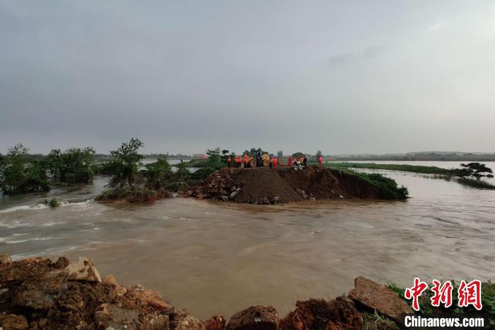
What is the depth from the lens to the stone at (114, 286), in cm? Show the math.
Opposite edges: (104, 276), (123, 294)
Real size across the view ≈ 36.8 cm
Size in pixels = √((123 - 104)² + (294 - 276)²) = 26 px
Focal length ≈ 240 px
Distance = focal length × real size / size in pixels = 240 × 36.8 / 26 = 339.7 cm
